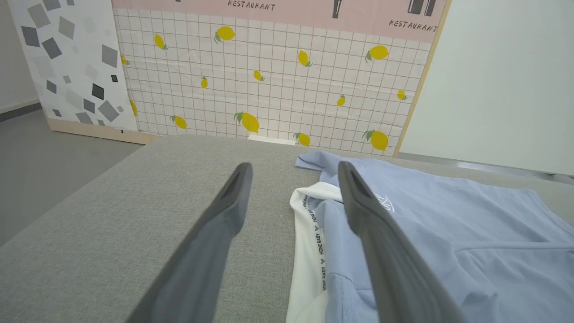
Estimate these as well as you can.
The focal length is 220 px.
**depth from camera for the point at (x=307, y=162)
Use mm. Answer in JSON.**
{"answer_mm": 411}

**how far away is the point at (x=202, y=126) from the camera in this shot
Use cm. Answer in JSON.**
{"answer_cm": 105.0}

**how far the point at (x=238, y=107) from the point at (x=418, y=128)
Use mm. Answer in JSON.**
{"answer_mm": 910}

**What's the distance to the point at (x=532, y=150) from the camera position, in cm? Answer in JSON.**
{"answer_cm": 110.8}

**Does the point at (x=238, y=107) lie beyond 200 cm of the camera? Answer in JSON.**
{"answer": false}

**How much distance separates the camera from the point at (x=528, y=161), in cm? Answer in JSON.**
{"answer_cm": 113.9}

